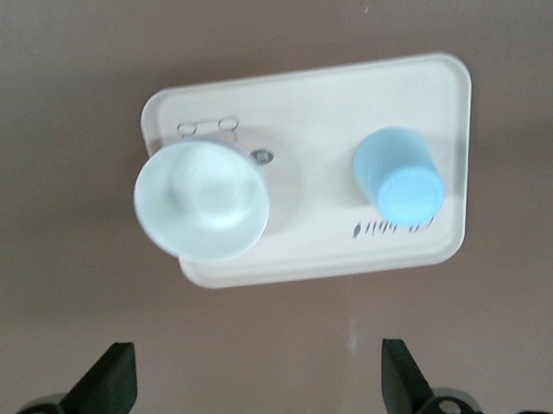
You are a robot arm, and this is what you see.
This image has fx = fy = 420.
Can you estimate how wide the light blue cup actually is, in centimeters? Round it. -> around 6 centimeters
Please report the distance between the lens and the light blue cup. I need it in centimeters. Round it. -> around 33 centimeters
